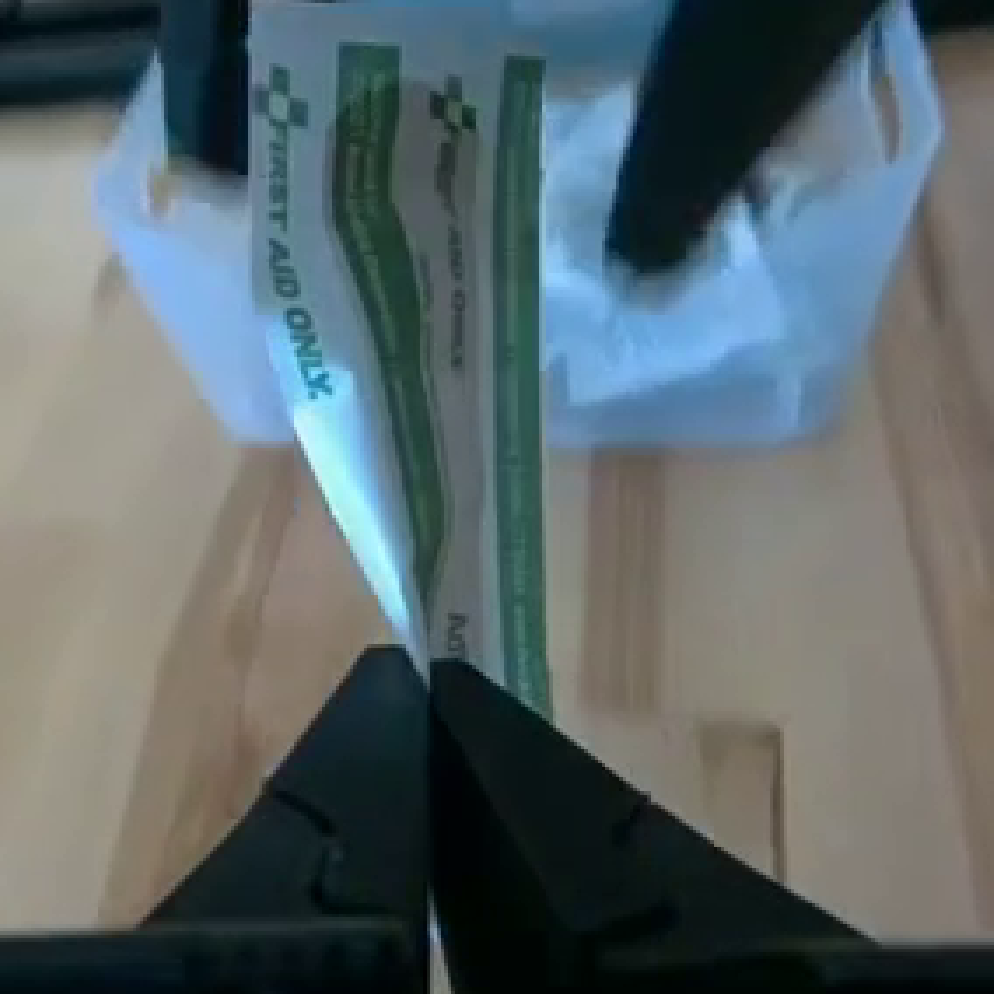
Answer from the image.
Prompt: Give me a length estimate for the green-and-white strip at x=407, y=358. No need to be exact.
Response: Roughly 6 centimeters

